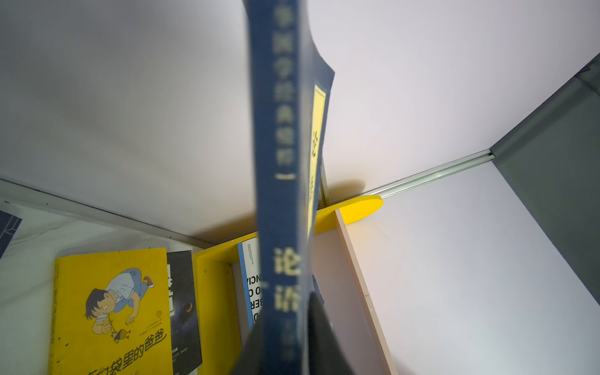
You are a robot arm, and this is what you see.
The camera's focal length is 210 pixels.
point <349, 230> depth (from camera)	71 cm
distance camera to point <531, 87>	43 cm
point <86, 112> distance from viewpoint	23 cm
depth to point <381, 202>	60 cm
